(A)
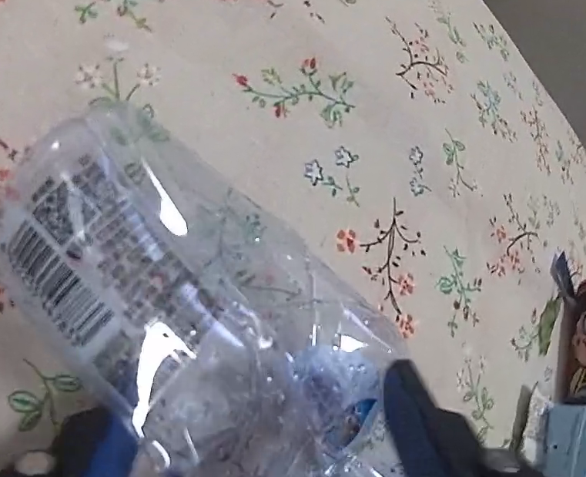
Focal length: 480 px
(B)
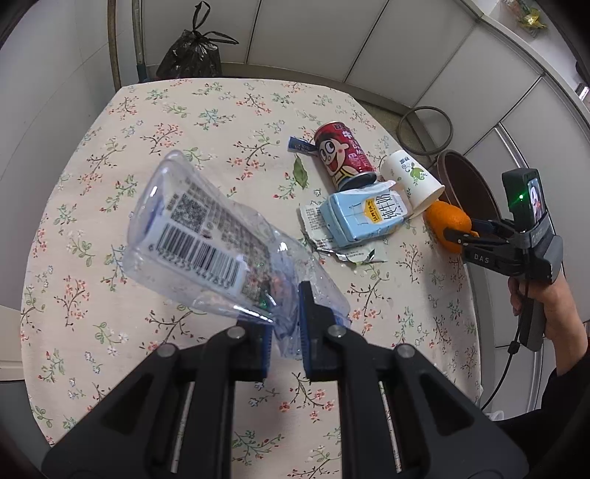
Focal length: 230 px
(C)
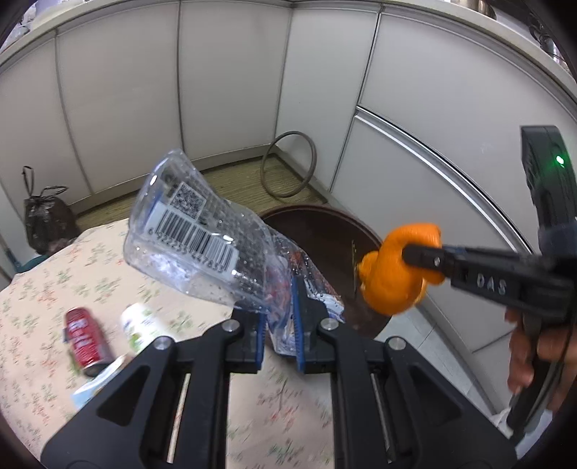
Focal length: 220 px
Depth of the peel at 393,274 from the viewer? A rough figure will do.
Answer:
That's 17 centimeters.
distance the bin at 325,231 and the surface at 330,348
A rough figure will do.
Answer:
I get 36 centimeters.
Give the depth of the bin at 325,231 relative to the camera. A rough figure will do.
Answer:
It's 42 centimeters away.
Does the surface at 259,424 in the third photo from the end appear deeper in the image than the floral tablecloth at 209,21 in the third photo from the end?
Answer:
Nope.
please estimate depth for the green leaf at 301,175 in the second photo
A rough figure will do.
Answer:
The camera is 27 centimeters from the green leaf at 301,175 in the second photo.
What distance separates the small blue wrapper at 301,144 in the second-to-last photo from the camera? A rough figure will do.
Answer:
29 centimeters from the camera.
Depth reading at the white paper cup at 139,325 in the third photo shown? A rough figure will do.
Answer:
19 centimeters or so.
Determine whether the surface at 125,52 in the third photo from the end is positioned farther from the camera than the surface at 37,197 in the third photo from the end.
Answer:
Yep.
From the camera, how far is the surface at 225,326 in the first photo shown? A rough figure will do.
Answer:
Maybe 10 centimeters.
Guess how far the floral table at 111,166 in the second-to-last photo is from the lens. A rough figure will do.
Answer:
It's about 20 centimeters away.
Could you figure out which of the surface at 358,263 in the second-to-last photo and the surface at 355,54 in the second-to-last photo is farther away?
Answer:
The surface at 355,54 in the second-to-last photo is more distant.
